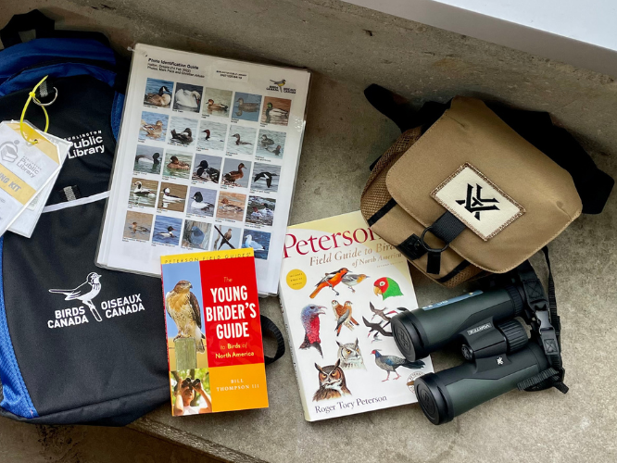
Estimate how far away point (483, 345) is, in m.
0.91
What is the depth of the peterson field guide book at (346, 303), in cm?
99.0
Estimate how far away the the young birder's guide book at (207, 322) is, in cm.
96.3
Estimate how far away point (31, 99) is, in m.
0.96
